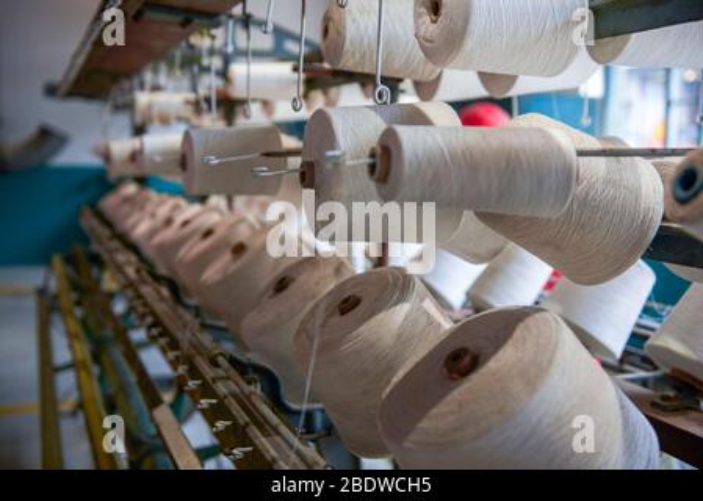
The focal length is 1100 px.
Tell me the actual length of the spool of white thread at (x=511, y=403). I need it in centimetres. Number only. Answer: 19.0
